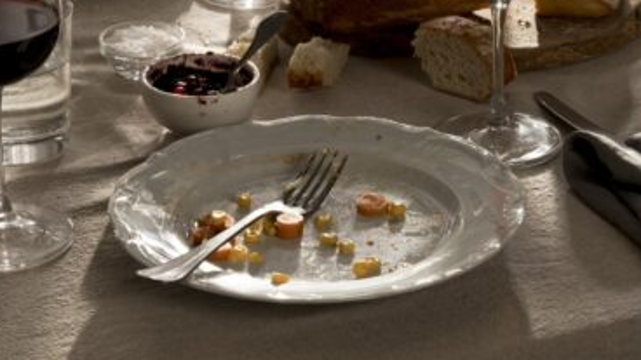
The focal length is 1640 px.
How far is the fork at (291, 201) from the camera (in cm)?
118.7
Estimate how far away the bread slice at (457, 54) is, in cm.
142.8
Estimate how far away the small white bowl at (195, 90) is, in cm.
131.2
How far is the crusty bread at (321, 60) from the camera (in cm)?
143.0
